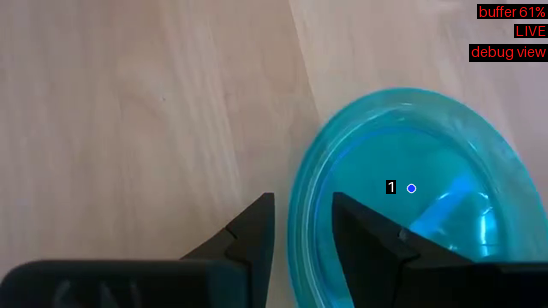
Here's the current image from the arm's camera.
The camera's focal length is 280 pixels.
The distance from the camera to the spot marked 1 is sixteen centimetres.
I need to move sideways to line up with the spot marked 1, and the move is seven centimetres right.
